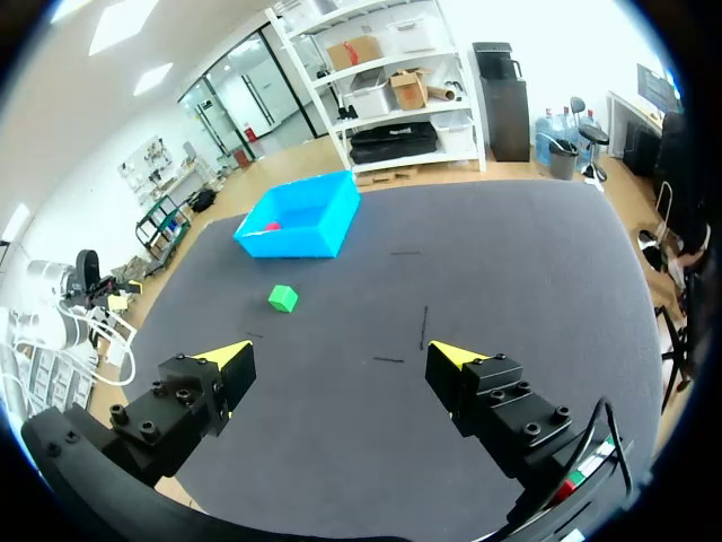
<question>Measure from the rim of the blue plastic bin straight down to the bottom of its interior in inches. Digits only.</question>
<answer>2.8</answer>
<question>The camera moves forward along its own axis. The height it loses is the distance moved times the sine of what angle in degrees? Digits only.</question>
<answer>47</answer>
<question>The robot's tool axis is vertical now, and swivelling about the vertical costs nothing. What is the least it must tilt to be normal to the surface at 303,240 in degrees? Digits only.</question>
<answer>87</answer>
